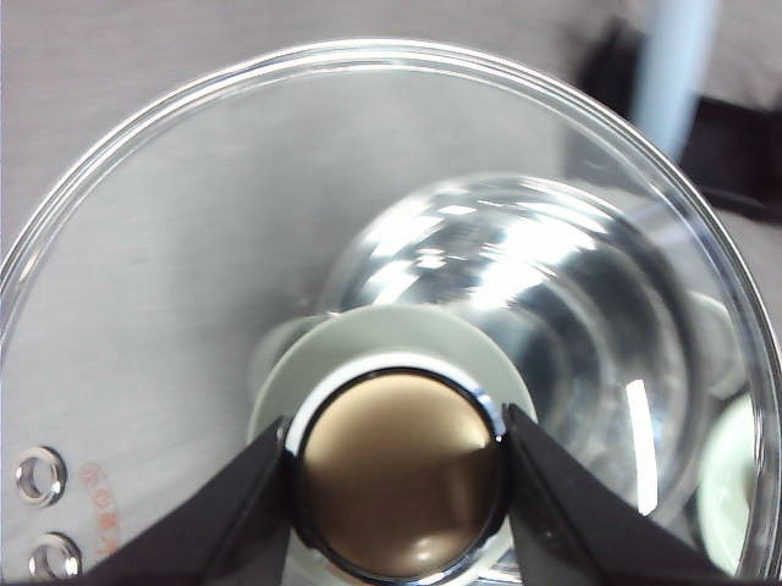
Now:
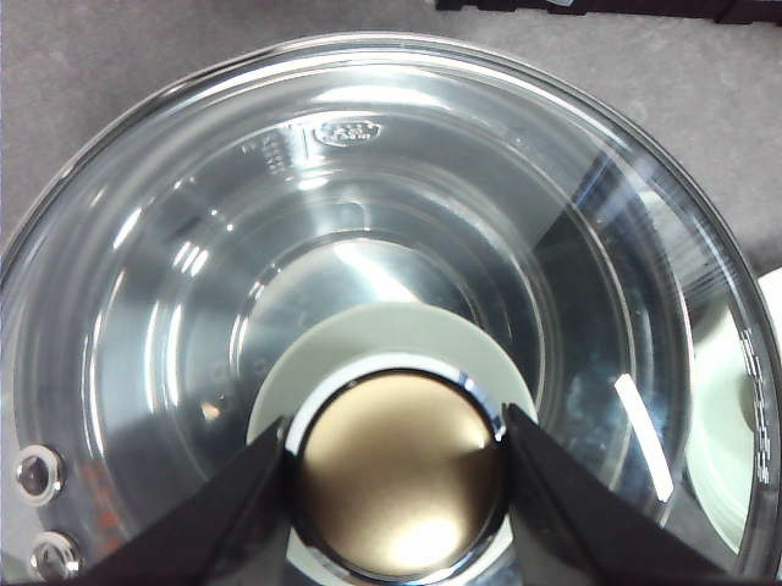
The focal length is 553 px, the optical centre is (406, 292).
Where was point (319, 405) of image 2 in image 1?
moved
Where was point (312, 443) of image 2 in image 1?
moved
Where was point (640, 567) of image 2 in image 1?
on the gripper
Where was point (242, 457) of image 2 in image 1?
on the gripper
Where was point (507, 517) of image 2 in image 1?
on the gripper
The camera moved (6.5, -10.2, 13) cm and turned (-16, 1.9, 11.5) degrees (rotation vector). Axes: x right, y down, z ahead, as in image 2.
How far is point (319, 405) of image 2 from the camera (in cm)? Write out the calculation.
Match in image 1: it moved, so can't triangulate
Depth by eye ≈ 11.3 cm
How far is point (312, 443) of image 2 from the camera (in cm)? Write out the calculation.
Match in image 1: it moved, so can't triangulate
Depth by eye ≈ 11.1 cm
